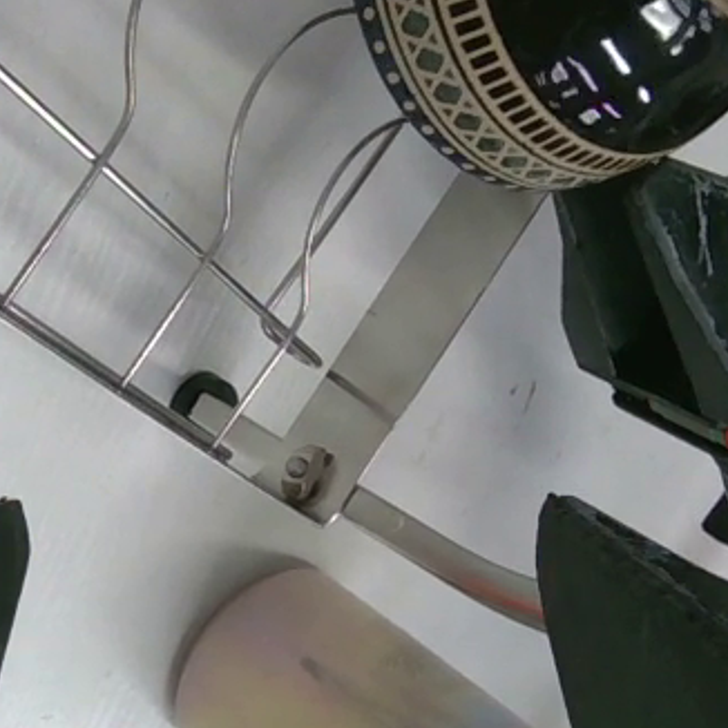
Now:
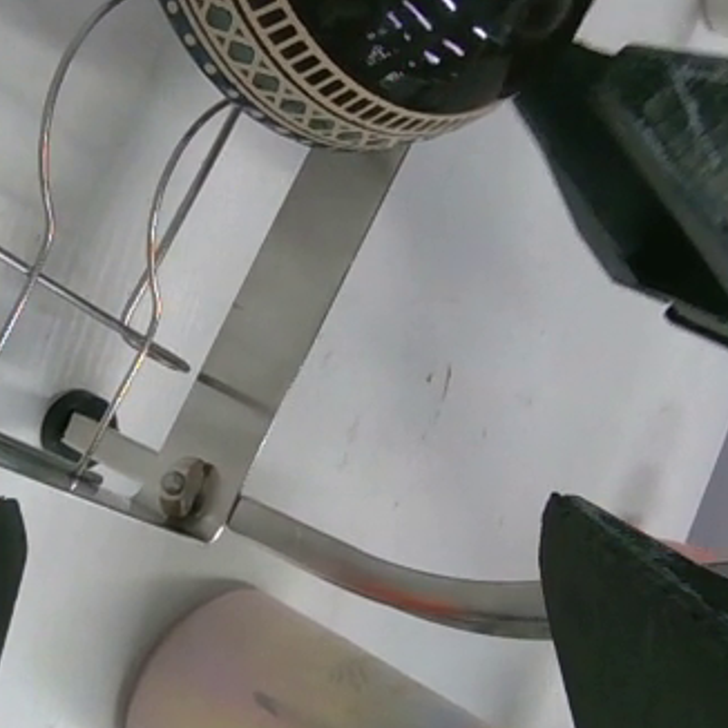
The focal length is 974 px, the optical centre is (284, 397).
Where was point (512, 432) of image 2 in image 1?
[587, 457]
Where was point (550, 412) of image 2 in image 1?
[628, 443]
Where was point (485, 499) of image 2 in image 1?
hidden
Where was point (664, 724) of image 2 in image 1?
on the gripper
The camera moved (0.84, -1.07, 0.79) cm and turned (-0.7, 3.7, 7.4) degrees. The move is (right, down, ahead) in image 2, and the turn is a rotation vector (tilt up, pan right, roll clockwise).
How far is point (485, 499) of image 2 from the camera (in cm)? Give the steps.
Same point in image 1: hidden, so can't triangulate
Estimated depth ≈ 48.9 cm
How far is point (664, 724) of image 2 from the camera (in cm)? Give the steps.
Same point in image 1: it moves with the camera, so can't triangulate
Estimated depth ≈ 10.0 cm
